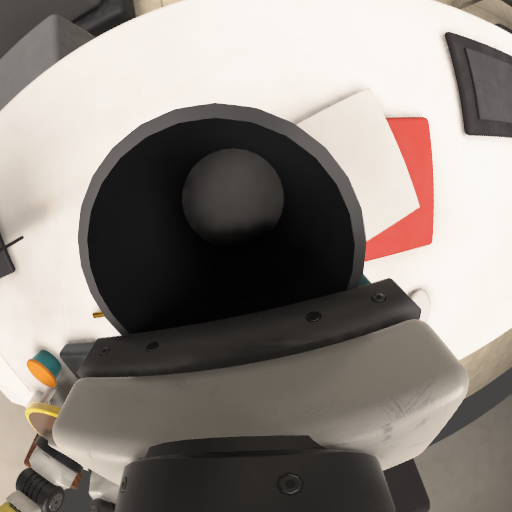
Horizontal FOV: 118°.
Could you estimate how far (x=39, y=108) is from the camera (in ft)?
0.82

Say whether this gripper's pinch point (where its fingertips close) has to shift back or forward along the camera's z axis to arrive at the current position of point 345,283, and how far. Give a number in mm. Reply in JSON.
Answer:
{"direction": "back", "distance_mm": 107}

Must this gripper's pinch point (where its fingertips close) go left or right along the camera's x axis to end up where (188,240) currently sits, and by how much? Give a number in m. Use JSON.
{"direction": "left", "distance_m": 0.040}

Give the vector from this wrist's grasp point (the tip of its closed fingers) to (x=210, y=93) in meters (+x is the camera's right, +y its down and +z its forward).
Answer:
(-0.052, -0.213, 0.093)

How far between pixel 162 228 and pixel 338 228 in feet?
0.34

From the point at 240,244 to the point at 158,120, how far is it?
0.492ft

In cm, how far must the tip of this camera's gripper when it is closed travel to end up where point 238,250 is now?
1.3

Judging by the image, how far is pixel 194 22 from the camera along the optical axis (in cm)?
22.9

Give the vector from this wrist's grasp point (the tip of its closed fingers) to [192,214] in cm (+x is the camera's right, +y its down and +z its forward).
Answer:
(-4.1, -2.9, 0.5)

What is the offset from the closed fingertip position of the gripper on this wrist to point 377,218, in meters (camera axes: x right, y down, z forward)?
(0.191, -0.052, 0.152)

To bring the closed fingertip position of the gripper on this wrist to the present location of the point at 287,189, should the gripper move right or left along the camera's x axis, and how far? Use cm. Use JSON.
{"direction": "right", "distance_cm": 3.1}

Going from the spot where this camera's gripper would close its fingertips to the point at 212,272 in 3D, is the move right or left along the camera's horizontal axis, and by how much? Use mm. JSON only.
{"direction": "left", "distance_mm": 19}

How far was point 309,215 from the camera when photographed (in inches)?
4.72

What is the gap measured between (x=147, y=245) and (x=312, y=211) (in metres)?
0.08

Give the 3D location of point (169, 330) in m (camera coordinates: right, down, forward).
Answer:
(-0.029, 0.025, 0.076)

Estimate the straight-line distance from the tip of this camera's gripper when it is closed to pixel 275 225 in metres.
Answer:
0.03

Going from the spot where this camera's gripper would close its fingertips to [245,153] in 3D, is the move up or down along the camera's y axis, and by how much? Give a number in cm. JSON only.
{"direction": "up", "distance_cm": 7.2}

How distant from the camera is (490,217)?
0.36 metres

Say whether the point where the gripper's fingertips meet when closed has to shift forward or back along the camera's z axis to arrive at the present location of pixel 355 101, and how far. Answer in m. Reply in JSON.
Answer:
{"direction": "forward", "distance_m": 0.083}

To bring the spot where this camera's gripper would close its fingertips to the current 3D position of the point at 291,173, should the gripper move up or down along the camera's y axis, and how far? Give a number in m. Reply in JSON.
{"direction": "up", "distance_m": 0.038}
